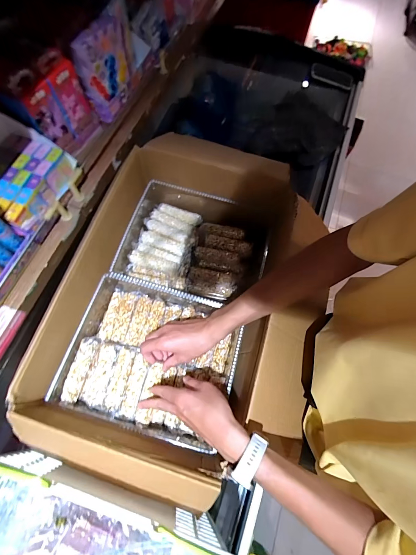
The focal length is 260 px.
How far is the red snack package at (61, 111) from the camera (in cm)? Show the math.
Edge pixels: (39, 81), (94, 132)
True size ≈ 13.3 cm
Size in pixels = √((94 − 39)² + (132 − 81)²) = 75 px
Distance = focal length × true size / size in pixels = 260 × 13.3 / 75 = 46.1 cm
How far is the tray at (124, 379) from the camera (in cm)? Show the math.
Edge pixels: (74, 333), (231, 386)
True size ≈ 31.8 cm
Size in pixels = √((231 − 74)² + (386 − 333)²) = 166 px
Distance = focal length × true size / size in pixels = 260 × 31.8 / 166 = 49.8 cm
